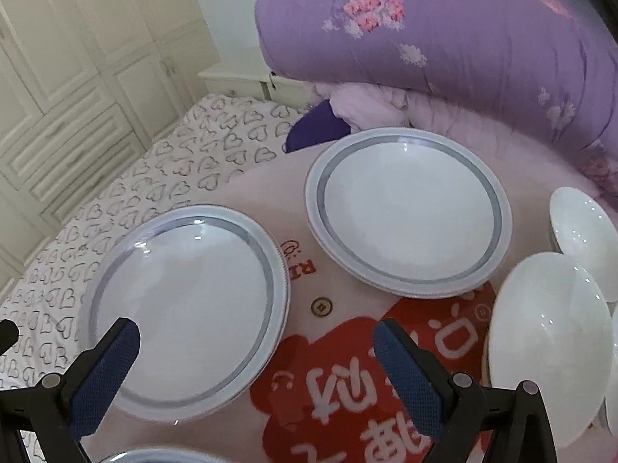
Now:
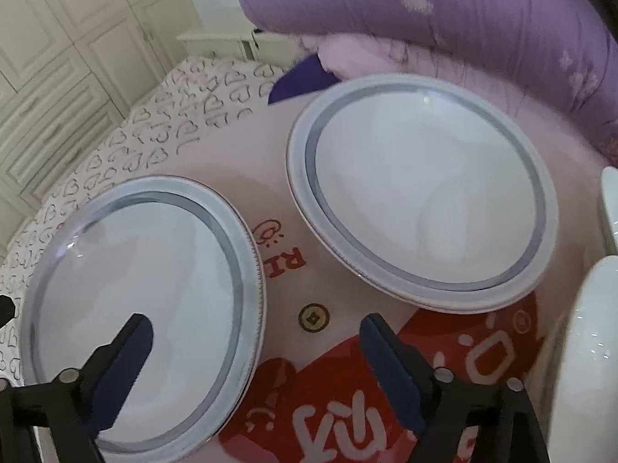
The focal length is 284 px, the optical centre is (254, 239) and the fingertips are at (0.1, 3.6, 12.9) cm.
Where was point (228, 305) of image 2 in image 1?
[261, 301]
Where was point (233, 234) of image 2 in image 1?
[267, 249]
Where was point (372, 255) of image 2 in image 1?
[366, 263]
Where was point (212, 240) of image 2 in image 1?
[250, 253]
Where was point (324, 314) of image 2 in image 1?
[329, 304]
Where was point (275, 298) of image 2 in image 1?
[293, 294]
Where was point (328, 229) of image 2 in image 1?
[333, 246]
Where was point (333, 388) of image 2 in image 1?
[336, 356]
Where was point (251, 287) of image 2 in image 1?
[279, 287]
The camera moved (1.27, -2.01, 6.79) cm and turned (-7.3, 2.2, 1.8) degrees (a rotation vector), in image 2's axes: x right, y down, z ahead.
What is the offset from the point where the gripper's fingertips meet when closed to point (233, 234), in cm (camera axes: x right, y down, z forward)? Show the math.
Match in image 1: (267, 249)
Lens distortion: small
With the camera's turn undone = (267, 249) rotated by (7.3, -2.2, -1.8) degrees = (256, 213)
Parallax in x = 256 − 233 = 23 px
Pixels from centre = 256 − 254 = 2 px
Depth = (focal length × move right − pixels from centre × move ahead) ÷ parallax = (284 × 1.27 − 2 × 6.79) ÷ 23 = (360.68 − 13.58) ÷ 23 = 347.1 ÷ 23 = 15.1 cm
Right of the camera = (x − centre x) × depth ÷ focal length = (233 − 254) × 15.1 ÷ 284 = -1.1 cm
Down from the camera = (y − centre y) × depth ÷ focal length = (234 − 239) × 15.1 ÷ 284 = -0.3 cm
From the fingertips = (right, down, depth) − fingertips = (-1.1, -0.3, 15.1) − (0.1, 3.6, 12.9) = (-1.2, -3.9, 2.2) cm
If I closed now, would that point be between the fingertips? no
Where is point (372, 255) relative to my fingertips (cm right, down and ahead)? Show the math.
Match in image 1: (366, 263)
Lens distortion: small
With the camera's turn undone = (366, 263) rotated by (7.3, -2.2, -1.8) degrees = (353, 223)
Parallax in y = 223 − 255 = -32 px
Pixels from centre = 223 − 239 = -16 px
Depth = (focal length × move down − pixels from centre × move ahead) ÷ parallax = (284 × (-2.01) − (-16) × 6.79) ÷ (-32) = (-570.84 − (-108.64)) ÷ (-32) = -462.2 ÷ (-32) = 14.4 cm
Right of the camera ≈ 6.4 cm
Down from the camera ≈ 0.8 cm
From the fingertips = (right, down, depth) − fingertips = (6.4, 0.8, 14.4) − (0.1, 3.6, 12.9) = (6.3, -2.8, 1.5) cm
If I closed now, would that point be between the fingertips? no
